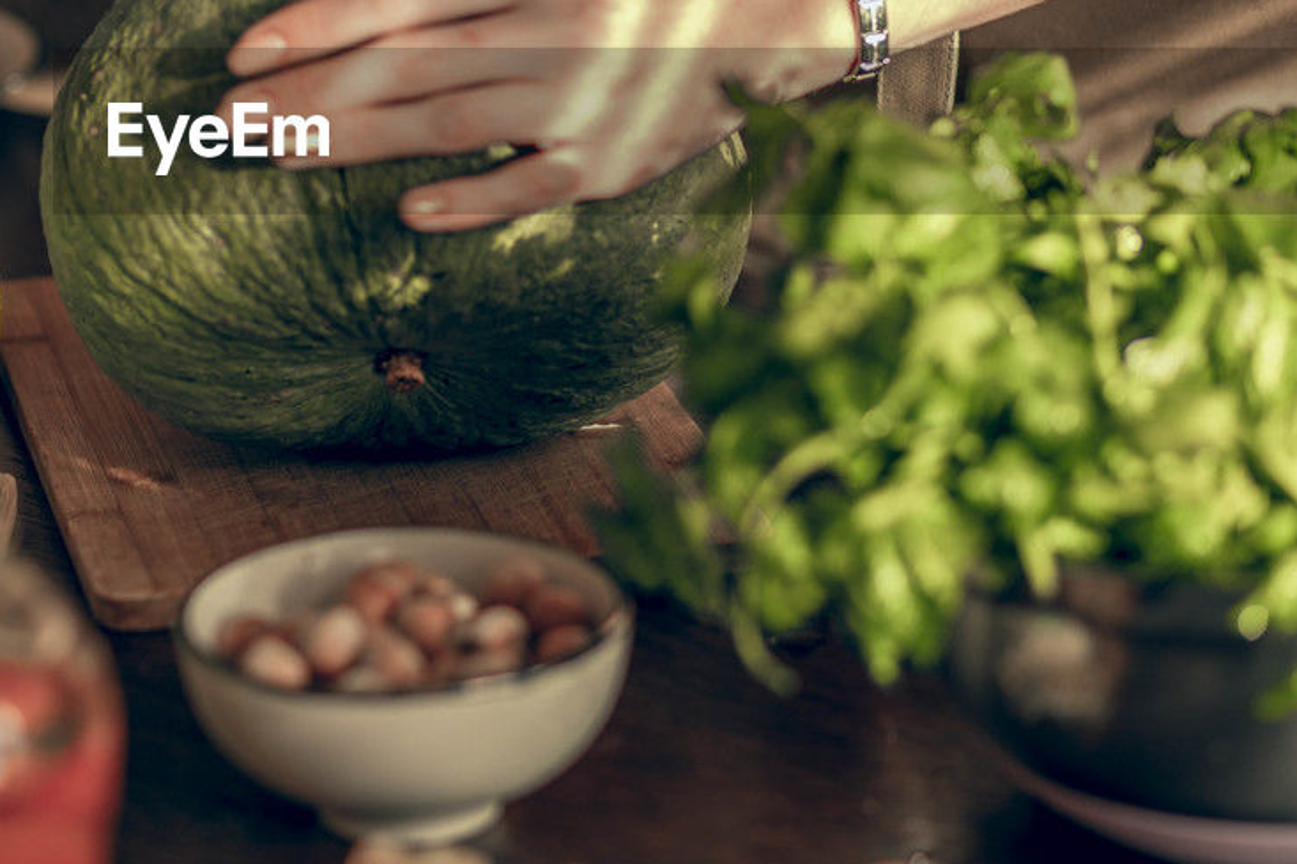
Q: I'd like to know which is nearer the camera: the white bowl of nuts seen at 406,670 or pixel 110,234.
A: The white bowl of nuts seen at 406,670
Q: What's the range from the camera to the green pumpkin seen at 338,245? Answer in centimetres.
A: 112.4 cm
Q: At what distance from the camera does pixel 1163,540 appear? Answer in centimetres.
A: 85.7 cm
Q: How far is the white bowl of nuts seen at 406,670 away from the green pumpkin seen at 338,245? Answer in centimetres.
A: 24.7 cm
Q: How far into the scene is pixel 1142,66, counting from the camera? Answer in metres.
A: 1.452 m
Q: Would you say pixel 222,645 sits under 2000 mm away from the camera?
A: Yes
